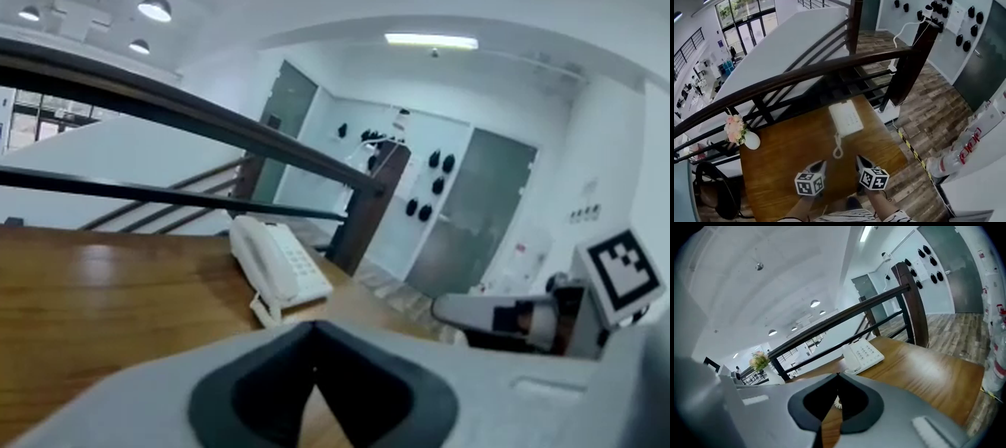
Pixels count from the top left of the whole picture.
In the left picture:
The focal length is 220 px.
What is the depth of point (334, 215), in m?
1.278
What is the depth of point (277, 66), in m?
3.378
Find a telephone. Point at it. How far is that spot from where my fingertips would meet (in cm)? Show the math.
Where the fingertips would meet: pixel (320, 315), depth ≈ 11.0 cm
Telephone: pixel (280, 263), depth ≈ 49.9 cm
Ahead = object depth - fingertip depth = 49.9 - 11.0 = 38.9 cm
Right of the fingertips ≈ -6.8 cm
Down from the fingertips ≈ 6.1 cm
Total distance = sqrt(ahead^2 + right^2 + down^2) = sqrt(38.9^2 + (-6.8)^2 + 6.1^2) = 40.0 cm
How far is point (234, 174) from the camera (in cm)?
229.9
